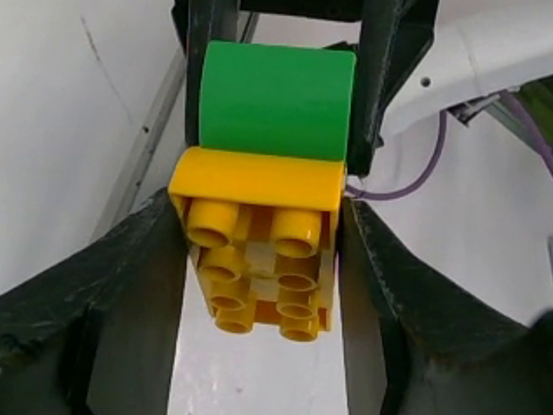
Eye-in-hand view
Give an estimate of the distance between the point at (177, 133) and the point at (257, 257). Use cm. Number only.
45.9

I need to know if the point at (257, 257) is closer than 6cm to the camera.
Nope.

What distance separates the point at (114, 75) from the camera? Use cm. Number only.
55.3

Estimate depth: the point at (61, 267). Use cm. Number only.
10.2

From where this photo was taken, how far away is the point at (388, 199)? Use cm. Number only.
70.5

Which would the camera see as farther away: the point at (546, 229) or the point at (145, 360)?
point at (546, 229)

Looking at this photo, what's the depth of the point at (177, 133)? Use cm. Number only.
58.6

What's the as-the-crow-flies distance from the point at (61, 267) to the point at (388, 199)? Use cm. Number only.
62.1

